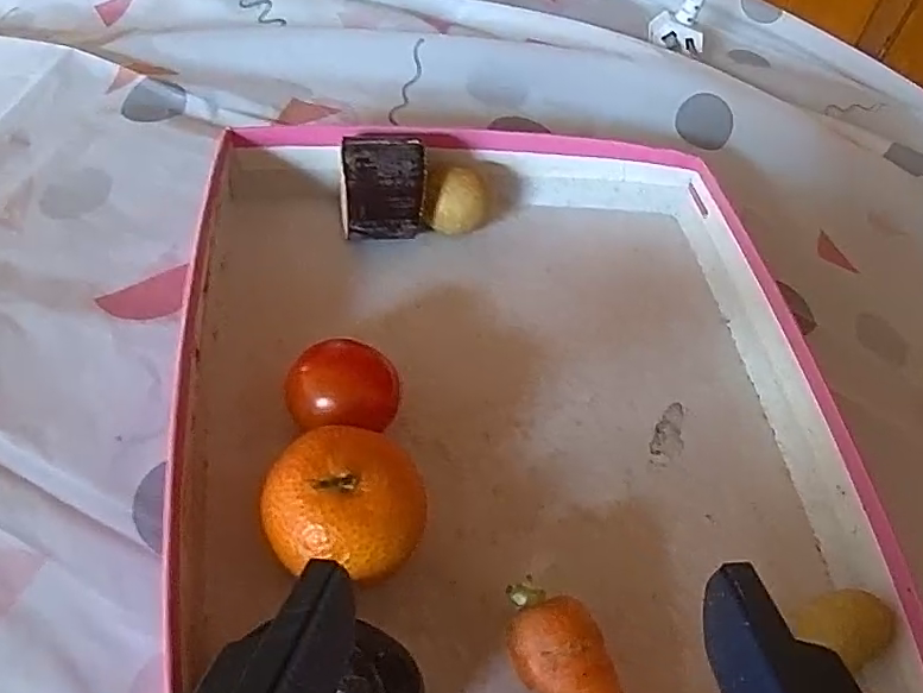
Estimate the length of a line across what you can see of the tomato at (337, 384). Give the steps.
Actual size ≈ 3.2 cm
Edge pixels: (284, 384), (400, 386)
Apparent size = √((400 - 284)² + (386 - 384)²) = 116 px
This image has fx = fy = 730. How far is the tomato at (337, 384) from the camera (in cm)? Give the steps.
Distance = focal length · actual size / apparent size = 730 · 3.2 / 116 = 20.1 cm
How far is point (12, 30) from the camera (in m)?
0.296
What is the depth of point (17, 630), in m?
0.144
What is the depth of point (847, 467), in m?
0.207
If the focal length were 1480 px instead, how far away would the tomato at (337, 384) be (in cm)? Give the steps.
Distance = focal length · actual size / apparent size = 1480 · 3.2 / 116 = 40.8 cm
